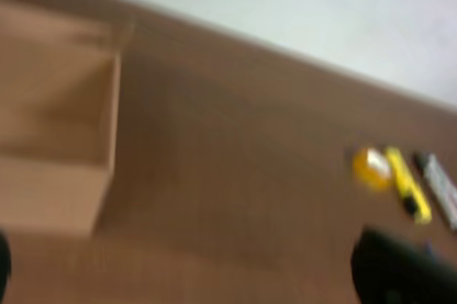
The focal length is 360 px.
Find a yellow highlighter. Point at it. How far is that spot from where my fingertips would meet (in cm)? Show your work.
Where the fingertips would meet: at (183, 244), depth: about 9.5 cm
Yellow highlighter: at (416, 205), depth: about 47.8 cm
Forward = object depth - fingertip depth = 47.8 - 9.5 = 38.3 cm
Right of the fingertips: about 31.2 cm
Down from the fingertips: about 8.4 cm
Distance = sqrt(forward^2 + right^2 + down^2) = sqrt(38.3^2 + 31.2^2 + 8.4^2) = 50.1 cm
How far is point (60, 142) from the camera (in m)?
0.368
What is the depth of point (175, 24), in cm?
60.0
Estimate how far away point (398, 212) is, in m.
0.475
